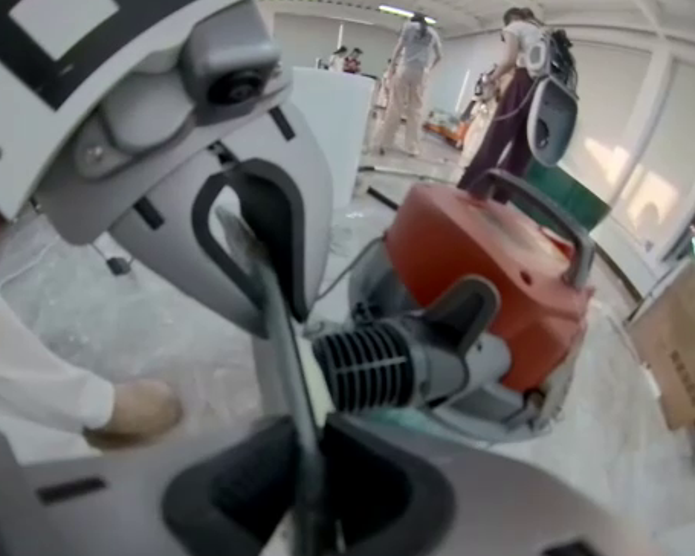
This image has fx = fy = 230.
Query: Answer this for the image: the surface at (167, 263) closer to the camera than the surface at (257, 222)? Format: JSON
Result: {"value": true}
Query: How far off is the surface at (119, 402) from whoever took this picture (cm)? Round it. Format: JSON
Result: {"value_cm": 28}
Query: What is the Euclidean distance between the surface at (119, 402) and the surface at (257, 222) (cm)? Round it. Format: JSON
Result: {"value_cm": 49}
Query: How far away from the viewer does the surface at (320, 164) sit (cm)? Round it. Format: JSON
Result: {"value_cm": 12}
